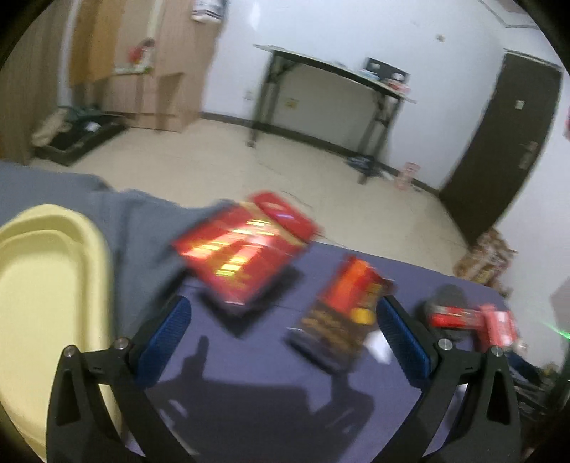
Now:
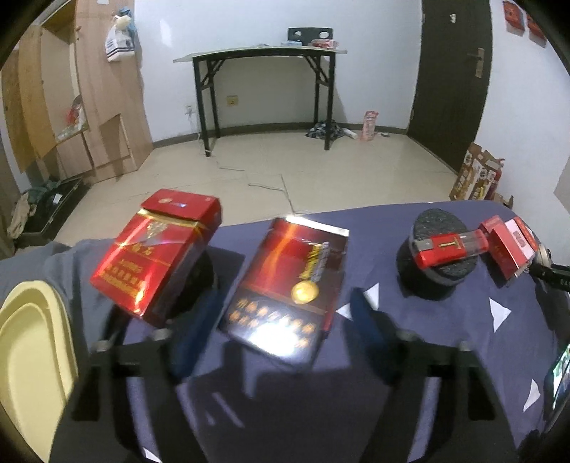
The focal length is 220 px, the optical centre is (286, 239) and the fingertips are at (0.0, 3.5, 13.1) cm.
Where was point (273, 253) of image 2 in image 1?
[347, 282]
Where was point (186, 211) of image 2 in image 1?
[294, 226]
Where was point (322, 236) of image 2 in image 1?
[377, 279]
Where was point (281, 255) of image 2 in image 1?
[353, 285]
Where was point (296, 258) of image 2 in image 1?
[359, 289]
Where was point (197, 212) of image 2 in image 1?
[303, 232]
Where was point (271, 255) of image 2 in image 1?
[345, 283]
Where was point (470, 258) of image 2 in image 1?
[465, 330]
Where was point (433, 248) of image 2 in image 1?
[445, 314]
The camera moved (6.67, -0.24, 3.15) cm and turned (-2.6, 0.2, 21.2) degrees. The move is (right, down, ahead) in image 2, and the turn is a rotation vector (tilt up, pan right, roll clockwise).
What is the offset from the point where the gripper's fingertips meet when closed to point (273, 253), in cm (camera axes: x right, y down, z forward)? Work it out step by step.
Same point in image 1: (347, 282)
Lens distortion: small
Without the rotation = (347, 282) rotated by (2.6, -0.2, -21.2) degrees = (355, 247)
Shift in x = 355 − 273 = 82 px
Pixels from centre = 355 − 286 = 69 px
Depth = (focal length × move right − pixels from centre × move ahead) / shift = (220 × 6.67 − 69 × 3.15) / 82 = (1467.4 − 217.35) / 82 = 1250.05 / 82 = 15.2 cm
Right of the camera = (x − centre x) × depth / focal length = (273 − 286) × 15.2 / 220 = -0.9 cm
Down from the camera = (y − centre y) × depth / focal length = (253 − 239) × 15.2 / 220 = 1.0 cm
From the fingertips = (right, down, depth) − fingertips = (-0.9, 1.0, 15.2) − (0.0, 3.5, 13.1) = (-0.9, -2.5, 2.1) cm
Between the fingers? no
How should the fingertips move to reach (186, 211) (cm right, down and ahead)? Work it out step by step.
Same point in image 1: (294, 226)
Lens distortion: too large to triangulate
Depth by eye ≈ 14.6 cm
Right of the camera ≈ -7.2 cm
Down from the camera ≈ -2.0 cm
From the fingertips = (right, down, depth) − fingertips = (-7.2, -2.0, 14.6) − (0.0, 3.5, 13.1) = (-7.2, -5.5, 1.5) cm
Between the fingers? no
